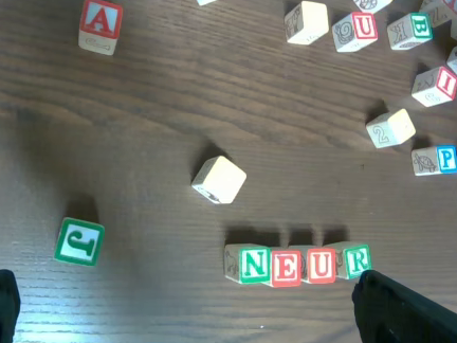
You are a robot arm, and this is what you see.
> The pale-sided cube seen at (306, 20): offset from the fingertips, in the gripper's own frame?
Right by 0.120 m / up by 0.055 m / forward by 0.293 m.
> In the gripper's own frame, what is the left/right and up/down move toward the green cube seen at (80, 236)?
Left by 0.074 m / down by 0.081 m.
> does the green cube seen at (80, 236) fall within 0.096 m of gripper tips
No.
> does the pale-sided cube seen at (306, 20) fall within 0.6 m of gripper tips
Yes.
